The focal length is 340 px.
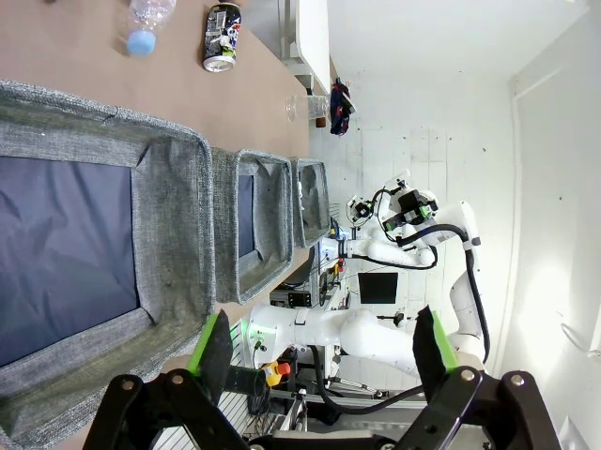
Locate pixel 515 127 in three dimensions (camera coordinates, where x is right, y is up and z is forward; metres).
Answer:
(2.281, 1.113, 3.087)

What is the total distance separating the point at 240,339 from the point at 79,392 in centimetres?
77.7

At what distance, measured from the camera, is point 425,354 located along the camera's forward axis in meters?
0.120

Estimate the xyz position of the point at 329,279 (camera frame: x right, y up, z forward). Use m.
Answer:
(0.170, -0.340, 2.327)

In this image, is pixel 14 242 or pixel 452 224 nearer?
pixel 14 242

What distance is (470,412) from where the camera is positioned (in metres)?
0.087

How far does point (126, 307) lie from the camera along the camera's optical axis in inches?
13.19

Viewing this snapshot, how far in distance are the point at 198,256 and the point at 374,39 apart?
292.6 centimetres

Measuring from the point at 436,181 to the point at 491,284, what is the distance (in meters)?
1.330

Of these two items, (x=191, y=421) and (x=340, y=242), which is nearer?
(x=191, y=421)

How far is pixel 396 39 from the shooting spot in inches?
101.37

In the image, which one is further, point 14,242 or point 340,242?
point 340,242

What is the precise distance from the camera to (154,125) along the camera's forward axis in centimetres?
26.2

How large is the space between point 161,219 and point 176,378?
1.041 feet

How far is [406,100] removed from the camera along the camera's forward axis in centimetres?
335.1

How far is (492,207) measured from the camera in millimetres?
3289

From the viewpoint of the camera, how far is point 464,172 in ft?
10.884
